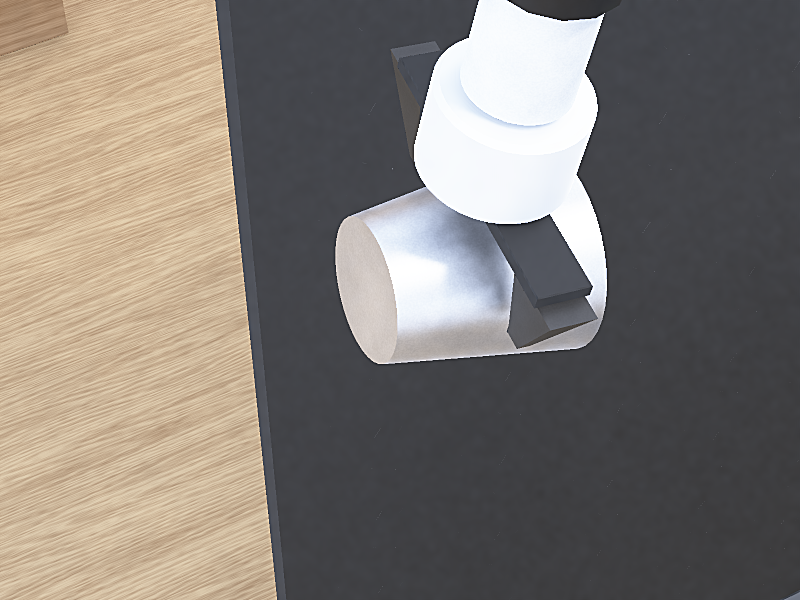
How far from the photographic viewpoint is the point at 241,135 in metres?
1.052

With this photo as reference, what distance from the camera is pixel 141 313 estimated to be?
2205 millimetres

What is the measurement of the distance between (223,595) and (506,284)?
1.289 meters

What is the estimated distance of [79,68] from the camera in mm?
2468

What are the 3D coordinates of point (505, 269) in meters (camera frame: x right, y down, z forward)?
(0.041, -0.012, 0.733)

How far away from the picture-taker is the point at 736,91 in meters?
1.252

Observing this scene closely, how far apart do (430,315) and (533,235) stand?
5.6 centimetres

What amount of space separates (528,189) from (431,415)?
67.9cm

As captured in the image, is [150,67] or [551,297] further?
[150,67]

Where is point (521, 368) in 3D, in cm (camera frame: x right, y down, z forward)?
(8.8, 4.9, 136.6)

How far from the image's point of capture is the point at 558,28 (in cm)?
63.6

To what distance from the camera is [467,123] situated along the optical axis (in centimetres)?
67.1

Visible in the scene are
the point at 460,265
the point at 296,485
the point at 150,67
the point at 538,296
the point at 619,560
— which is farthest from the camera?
the point at 150,67

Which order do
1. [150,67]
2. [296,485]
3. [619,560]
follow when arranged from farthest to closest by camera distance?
[150,67], [619,560], [296,485]

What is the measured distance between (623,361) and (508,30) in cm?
81.1

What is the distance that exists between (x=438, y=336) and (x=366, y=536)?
28.09 inches

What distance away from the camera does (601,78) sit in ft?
3.845

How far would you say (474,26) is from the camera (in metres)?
0.661

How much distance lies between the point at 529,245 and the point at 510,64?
0.077 m

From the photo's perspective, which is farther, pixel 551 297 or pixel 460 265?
pixel 460 265

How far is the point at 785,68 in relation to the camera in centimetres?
126.0

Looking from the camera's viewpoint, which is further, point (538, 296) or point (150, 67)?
point (150, 67)

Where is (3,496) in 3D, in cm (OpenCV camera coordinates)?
(-42.8, 21.2, 204.3)
